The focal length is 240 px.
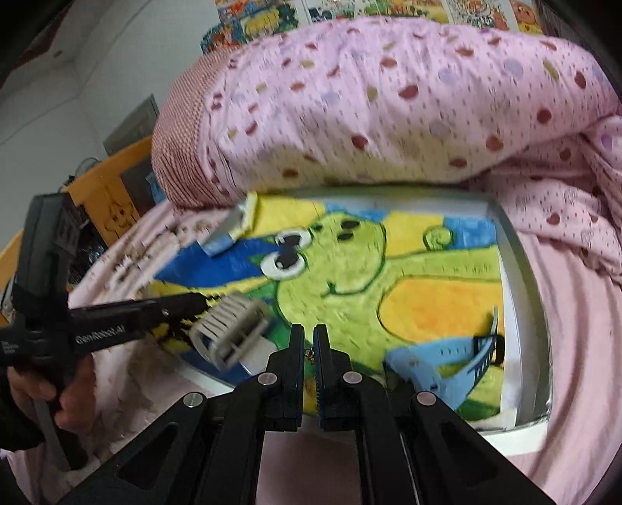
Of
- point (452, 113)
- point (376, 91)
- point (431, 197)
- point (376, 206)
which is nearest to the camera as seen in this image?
point (452, 113)

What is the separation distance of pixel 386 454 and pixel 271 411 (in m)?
0.041

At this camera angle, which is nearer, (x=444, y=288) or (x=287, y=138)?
(x=444, y=288)

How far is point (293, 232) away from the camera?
302mm

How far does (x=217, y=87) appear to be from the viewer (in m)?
0.289

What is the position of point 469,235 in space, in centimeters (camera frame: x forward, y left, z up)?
(21.3, -17.6, 3.7)

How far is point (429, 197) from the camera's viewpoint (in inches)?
9.76

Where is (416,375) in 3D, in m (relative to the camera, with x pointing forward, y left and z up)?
(0.101, -0.054, -0.051)

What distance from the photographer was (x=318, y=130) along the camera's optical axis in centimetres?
21.7

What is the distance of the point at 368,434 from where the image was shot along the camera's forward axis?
0.178 ft

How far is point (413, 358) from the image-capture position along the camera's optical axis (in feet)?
0.369

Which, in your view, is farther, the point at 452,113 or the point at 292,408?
the point at 452,113

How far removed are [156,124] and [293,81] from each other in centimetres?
39.3

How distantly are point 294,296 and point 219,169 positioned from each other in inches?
8.86

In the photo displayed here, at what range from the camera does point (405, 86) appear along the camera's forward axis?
15.3 cm

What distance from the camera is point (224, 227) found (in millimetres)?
313

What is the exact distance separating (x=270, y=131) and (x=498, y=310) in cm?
29.1

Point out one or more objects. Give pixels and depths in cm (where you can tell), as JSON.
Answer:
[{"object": "thin gold chain", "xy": [310, 354]}, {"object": "blue watch", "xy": [439, 369]}, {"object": "painting", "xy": [428, 303], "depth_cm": 18.0}]
